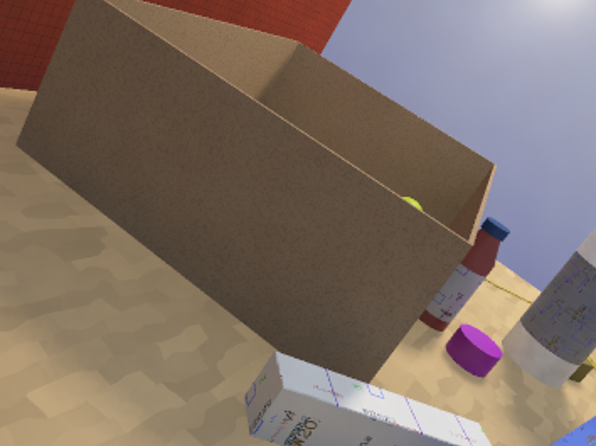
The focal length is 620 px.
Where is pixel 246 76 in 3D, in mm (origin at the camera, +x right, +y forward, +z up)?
(-83, 973, 234)

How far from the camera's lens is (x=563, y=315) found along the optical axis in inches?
30.74

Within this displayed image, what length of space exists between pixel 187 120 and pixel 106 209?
12.1cm

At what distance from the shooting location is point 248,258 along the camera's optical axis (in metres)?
0.53

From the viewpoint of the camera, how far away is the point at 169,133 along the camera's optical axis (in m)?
0.53

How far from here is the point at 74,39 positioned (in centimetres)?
54.4

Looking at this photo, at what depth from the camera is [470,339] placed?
71.0 centimetres

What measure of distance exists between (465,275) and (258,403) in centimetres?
38.0

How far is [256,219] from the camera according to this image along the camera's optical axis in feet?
1.70

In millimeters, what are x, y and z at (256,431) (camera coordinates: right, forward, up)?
(-29, 425, -141)

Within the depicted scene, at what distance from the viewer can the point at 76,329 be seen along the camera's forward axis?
419mm

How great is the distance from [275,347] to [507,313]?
0.55 metres

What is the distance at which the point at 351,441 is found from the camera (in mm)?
446
